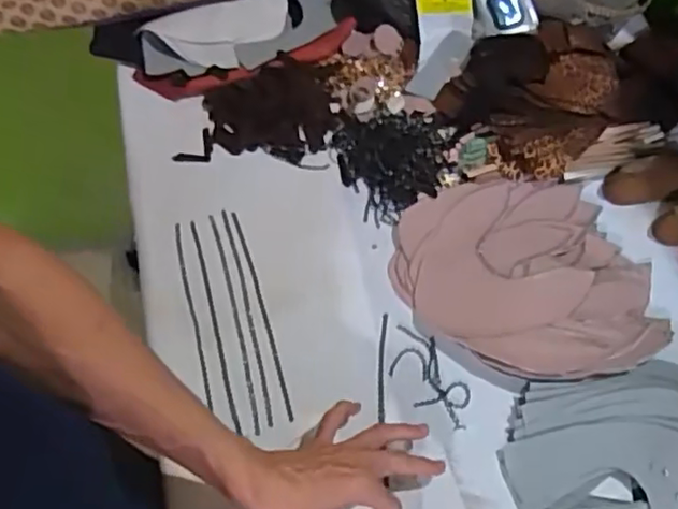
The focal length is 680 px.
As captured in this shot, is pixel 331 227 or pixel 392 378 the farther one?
pixel 331 227

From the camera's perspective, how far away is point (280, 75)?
814 millimetres

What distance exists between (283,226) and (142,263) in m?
0.150

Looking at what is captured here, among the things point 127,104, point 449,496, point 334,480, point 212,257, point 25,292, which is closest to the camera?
point 25,292

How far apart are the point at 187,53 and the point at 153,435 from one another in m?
0.509

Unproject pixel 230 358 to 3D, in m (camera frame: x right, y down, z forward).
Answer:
(-0.106, 0.101, 0.689)

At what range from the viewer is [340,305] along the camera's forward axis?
2.343 ft

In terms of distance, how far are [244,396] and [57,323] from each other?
0.926ft

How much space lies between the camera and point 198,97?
82.3cm

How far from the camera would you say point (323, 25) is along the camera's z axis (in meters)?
0.866

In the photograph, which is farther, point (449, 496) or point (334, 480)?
point (449, 496)

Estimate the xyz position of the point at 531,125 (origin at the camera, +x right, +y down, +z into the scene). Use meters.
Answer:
(0.213, -0.144, 0.734)

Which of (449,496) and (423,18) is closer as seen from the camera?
(449,496)

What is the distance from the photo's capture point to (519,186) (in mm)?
745

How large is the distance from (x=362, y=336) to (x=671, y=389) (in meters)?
0.293

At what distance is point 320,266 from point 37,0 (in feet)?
1.544

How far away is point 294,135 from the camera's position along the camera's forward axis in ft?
2.590

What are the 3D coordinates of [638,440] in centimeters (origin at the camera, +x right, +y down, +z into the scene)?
(26.4, 16.3, 59.3)

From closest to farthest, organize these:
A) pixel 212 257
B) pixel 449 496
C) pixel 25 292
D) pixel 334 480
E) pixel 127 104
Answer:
pixel 25 292, pixel 334 480, pixel 449 496, pixel 212 257, pixel 127 104

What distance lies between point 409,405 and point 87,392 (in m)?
0.321

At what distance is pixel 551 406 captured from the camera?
63.1cm

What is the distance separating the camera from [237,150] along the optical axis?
794 mm

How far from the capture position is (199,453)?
19.17 inches
